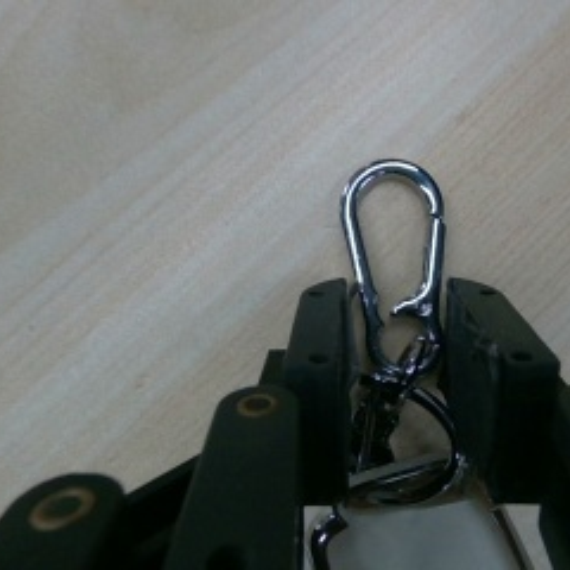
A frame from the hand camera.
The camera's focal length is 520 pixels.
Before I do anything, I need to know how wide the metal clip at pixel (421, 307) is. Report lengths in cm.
1.8cm
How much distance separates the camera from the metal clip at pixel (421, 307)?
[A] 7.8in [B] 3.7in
B
